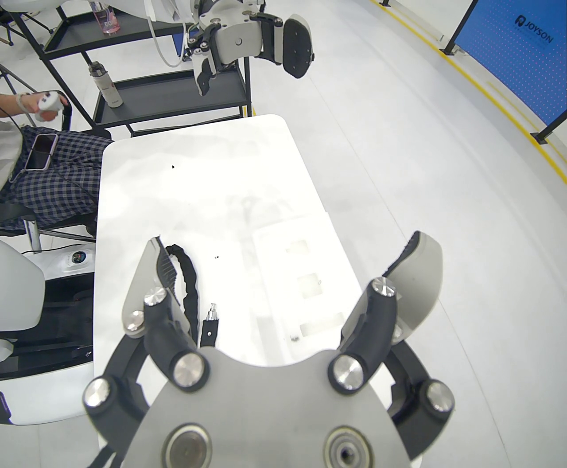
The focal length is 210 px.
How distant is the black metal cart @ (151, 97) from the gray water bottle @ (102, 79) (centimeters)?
Straight-line distance, the gray water bottle @ (102, 79) to the black metal cart @ (151, 97): 21.5 cm.
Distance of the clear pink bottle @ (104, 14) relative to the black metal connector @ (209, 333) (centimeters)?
The black metal connector @ (209, 333) and the clear pink bottle @ (104, 14) are 117.2 cm apart.
